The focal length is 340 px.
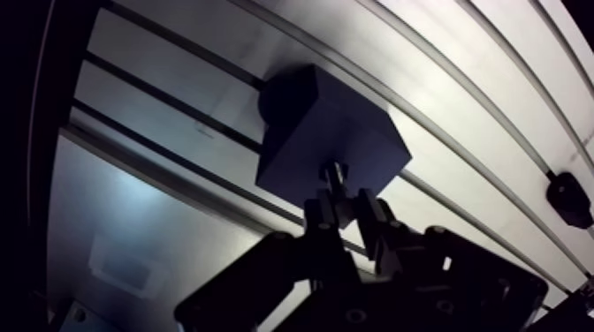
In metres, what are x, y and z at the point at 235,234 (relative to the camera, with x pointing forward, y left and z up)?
(0.331, 0.048, -0.065)

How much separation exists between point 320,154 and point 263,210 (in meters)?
0.136

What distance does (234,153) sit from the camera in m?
0.293

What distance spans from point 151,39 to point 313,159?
15.7cm

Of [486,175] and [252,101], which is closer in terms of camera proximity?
[252,101]

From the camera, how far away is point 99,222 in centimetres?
33.2

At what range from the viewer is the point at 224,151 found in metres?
0.292

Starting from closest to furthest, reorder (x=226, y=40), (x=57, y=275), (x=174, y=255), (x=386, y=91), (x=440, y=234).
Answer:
(x=440, y=234) → (x=226, y=40) → (x=386, y=91) → (x=174, y=255) → (x=57, y=275)

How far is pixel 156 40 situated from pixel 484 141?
0.979ft

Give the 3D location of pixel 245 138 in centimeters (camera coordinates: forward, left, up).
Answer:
(29.1, 3.3, 2.7)

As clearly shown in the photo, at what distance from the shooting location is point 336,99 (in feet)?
0.670

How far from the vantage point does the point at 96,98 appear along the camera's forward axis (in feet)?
0.871

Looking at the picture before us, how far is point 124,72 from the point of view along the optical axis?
26.0 centimetres

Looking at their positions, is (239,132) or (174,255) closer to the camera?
(239,132)

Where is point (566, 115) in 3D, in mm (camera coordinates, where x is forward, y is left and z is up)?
(251, -284, 55)

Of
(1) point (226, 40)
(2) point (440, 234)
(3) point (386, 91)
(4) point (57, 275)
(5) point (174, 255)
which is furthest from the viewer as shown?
(4) point (57, 275)

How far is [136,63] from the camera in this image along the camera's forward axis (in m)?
0.248

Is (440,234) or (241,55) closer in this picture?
(440,234)

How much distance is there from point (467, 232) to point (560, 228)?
6.35 inches

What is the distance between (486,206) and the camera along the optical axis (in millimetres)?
316

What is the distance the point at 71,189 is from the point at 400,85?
33.5 centimetres

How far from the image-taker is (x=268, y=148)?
0.239m

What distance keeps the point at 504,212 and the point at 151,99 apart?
1.241 feet
